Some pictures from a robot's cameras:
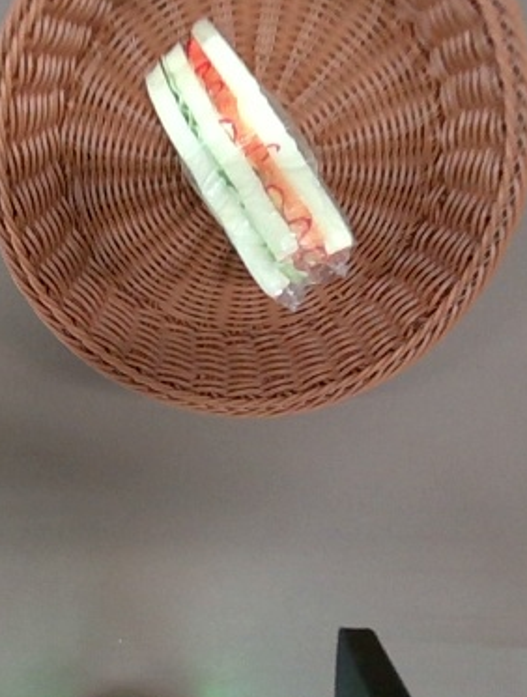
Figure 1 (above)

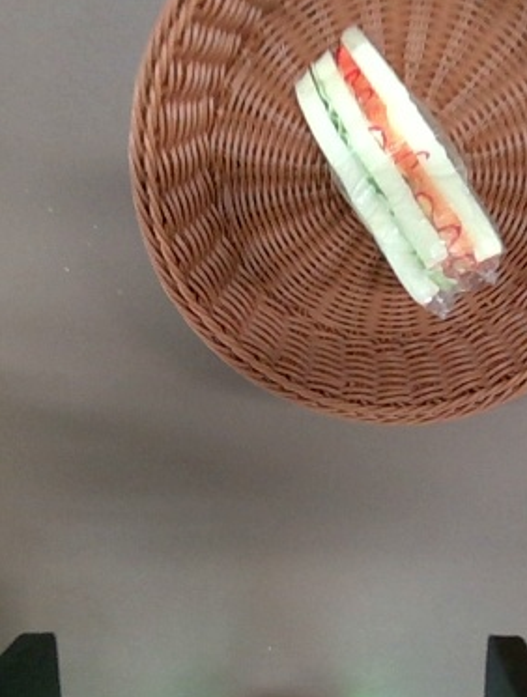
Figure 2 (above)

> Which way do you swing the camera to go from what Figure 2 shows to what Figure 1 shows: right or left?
Right.
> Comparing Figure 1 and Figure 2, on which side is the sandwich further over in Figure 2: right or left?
Right.
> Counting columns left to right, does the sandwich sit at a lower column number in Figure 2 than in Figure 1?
No.
